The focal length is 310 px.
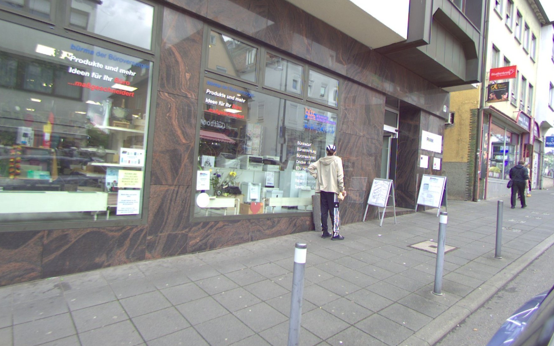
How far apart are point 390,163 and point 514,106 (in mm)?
10324

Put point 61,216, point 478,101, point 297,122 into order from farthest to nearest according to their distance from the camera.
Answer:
point 478,101 > point 297,122 > point 61,216

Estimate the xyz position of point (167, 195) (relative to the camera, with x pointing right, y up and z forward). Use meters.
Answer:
(-1.48, -0.30, 4.18)

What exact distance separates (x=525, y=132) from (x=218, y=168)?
60.2ft

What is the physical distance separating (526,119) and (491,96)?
5015 mm

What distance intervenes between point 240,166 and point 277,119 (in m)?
4.05

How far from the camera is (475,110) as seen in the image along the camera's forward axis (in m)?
12.5

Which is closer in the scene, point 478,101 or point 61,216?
point 61,216

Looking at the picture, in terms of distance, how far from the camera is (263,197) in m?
6.54

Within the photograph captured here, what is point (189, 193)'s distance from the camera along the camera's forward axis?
4437mm

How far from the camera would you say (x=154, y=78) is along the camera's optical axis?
4.02 m

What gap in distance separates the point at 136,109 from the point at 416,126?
792 cm

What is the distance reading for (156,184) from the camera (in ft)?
13.5

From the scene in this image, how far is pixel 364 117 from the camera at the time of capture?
7271mm

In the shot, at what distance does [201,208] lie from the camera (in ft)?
17.1

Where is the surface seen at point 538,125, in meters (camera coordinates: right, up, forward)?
(14.16, 2.52, 17.50)

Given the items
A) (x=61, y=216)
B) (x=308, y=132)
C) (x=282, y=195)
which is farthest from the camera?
(x=308, y=132)

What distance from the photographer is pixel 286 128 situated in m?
10.0

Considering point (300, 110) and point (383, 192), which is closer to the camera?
point (383, 192)

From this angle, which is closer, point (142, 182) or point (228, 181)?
point (142, 182)

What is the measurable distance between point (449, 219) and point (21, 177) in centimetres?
898

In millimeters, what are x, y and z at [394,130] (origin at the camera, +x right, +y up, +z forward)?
(3629, 1261, 9810)

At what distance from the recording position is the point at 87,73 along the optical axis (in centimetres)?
348
